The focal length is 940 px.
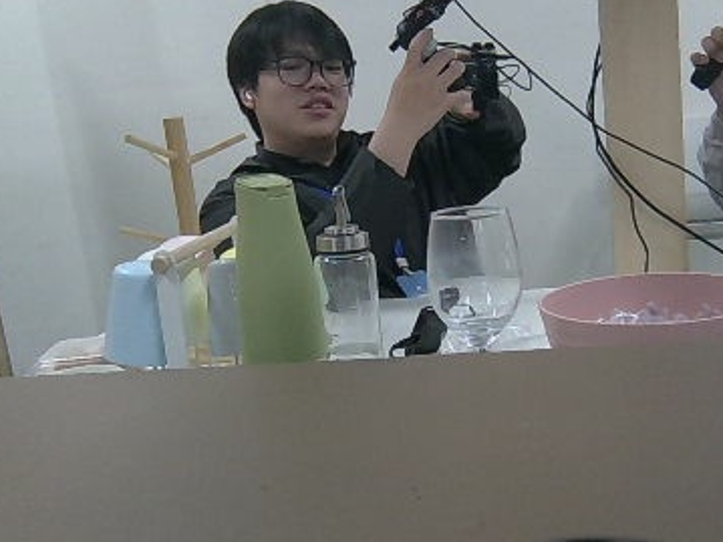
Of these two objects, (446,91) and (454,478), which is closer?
(454,478)

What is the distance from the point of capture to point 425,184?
4.870ft

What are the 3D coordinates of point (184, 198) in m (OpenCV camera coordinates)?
(-0.217, -0.088, 1.176)

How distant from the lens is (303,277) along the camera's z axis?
0.754 m

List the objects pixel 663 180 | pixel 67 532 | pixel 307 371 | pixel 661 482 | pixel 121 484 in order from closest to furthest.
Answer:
pixel 661 482
pixel 67 532
pixel 121 484
pixel 307 371
pixel 663 180

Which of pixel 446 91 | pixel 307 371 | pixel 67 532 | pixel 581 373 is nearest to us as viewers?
pixel 67 532

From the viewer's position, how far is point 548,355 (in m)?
0.641

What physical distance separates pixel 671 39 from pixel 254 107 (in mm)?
638

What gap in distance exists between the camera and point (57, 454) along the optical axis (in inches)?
22.01

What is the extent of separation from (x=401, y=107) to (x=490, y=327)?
0.704 meters

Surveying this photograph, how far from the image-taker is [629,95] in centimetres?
117.7

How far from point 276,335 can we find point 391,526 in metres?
0.352

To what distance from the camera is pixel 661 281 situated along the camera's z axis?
2.902ft

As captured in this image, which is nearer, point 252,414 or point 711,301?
point 252,414

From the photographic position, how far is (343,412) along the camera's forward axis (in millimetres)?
572

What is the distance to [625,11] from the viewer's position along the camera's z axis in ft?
3.813

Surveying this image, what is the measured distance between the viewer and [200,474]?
0.500 m

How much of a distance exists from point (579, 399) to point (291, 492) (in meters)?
0.187

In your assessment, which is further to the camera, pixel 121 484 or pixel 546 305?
pixel 546 305

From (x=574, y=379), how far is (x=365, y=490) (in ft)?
0.616

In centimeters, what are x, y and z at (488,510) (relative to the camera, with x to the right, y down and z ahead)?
(5.7, 10.8, 41.5)

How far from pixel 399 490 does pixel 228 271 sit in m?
0.409

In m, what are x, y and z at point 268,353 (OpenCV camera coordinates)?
(-0.074, 0.066, 0.750)
